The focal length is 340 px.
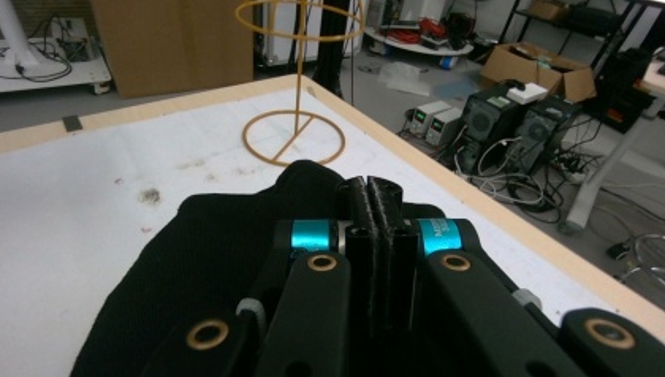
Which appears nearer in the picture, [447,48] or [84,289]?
[84,289]

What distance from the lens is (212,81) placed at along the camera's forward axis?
1927mm

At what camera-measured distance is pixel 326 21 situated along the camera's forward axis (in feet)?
4.46

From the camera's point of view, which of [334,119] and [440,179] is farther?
[334,119]

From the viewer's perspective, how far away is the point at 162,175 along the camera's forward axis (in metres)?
0.44

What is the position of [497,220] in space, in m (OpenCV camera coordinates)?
(0.222, 0.043, 0.461)

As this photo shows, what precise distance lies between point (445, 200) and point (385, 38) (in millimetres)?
2544

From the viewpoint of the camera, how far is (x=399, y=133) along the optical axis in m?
1.87

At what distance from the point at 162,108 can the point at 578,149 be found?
2.21 metres

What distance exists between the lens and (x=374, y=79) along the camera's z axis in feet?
7.92

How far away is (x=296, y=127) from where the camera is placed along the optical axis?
538 millimetres

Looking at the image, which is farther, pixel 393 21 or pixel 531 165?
pixel 393 21

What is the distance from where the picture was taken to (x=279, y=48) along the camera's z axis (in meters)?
1.98

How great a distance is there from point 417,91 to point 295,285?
245.4 cm

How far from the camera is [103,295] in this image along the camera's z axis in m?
0.31

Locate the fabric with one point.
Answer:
[220, 246]

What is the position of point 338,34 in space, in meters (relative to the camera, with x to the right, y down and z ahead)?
(0.022, -0.619, 1.374)

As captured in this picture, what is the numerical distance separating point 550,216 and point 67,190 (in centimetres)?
168.1
